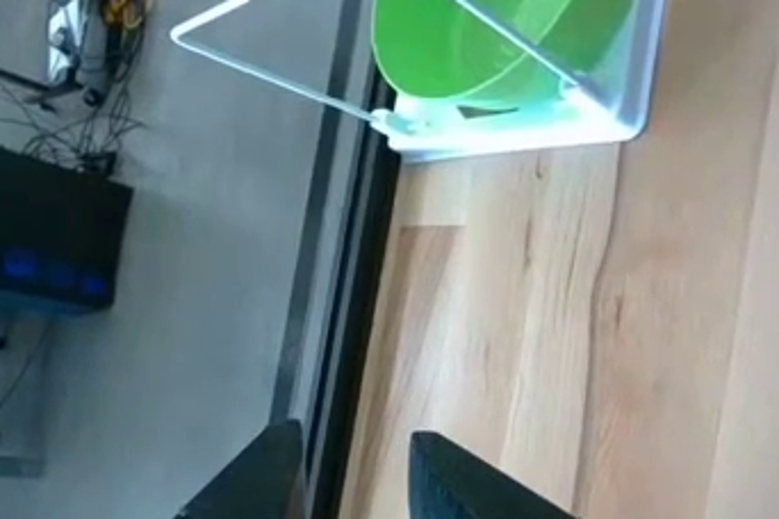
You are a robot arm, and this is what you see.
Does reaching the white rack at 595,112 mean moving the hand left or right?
right

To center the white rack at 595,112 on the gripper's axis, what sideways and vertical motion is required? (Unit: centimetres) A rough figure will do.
right 11 centimetres and up 4 centimetres

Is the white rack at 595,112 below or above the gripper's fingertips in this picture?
above

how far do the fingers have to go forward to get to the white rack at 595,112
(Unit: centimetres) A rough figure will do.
22 centimetres

